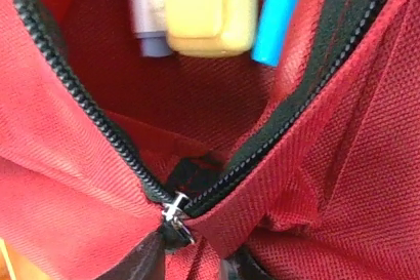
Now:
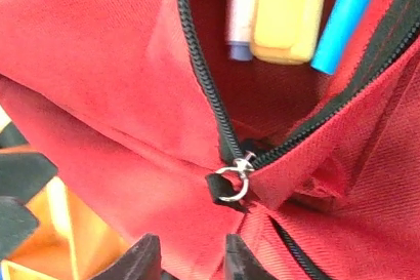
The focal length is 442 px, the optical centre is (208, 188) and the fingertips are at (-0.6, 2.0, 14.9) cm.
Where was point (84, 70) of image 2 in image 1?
out of view
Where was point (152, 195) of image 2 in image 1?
[85, 230]
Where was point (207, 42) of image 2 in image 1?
[109, 36]
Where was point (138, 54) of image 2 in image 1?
[26, 64]
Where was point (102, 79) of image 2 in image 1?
out of view
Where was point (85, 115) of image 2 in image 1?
out of view
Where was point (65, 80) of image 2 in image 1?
out of view
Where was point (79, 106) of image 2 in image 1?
out of view
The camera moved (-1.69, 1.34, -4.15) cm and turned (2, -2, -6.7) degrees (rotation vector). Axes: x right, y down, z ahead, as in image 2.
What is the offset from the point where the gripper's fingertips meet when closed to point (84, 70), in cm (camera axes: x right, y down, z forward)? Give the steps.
In image 1: out of view, so can't triangulate
Depth ≈ 18.9 cm
Right of the camera = (x − centre x) × depth / focal length = (84 − 208) × 18.9 / 442 = -5.3 cm
Down from the camera = (y − centre y) × depth / focal length = (70 − 188) × 18.9 / 442 = -5.0 cm
Offset = (right, down, depth) − fingertips = (-5.3, -5.0, 18.9) − (-0.6, 2.0, 14.9) = (-4.7, -7.0, 4.0) cm
Between the fingers? no
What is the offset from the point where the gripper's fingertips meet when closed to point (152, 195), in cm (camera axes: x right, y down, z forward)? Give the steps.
In image 1: (85, 230)
Lens distortion: small
Corrected for the turn = (85, 230) rotated by (-2, 2, 6.7) degrees = (96, 231)
Parallax in x = 96 − 152 = -56 px
Pixels from centre = 96 − 208 = -112 px
Depth = (focal length × move right − pixels from centre × move ahead) / parallax = (442 × (-1.69) − (-112) × (-4.15)) / (-56) = (-746.98 − 464.8) / (-56) = -1211.78 / (-56) = 21.6 cm
Right of the camera = (x − centre x) × depth / focal length = (152 − 208) × 21.6 / 442 = -2.7 cm
Down from the camera = (y − centre y) × depth / focal length = (195 − 188) × 21.6 / 442 = 0.3 cm
Offset = (right, down, depth) − fingertips = (-2.7, 0.3, 21.6) − (-0.6, 2.0, 14.9) = (-2.1, -1.7, 6.7) cm
Between the fingers? no
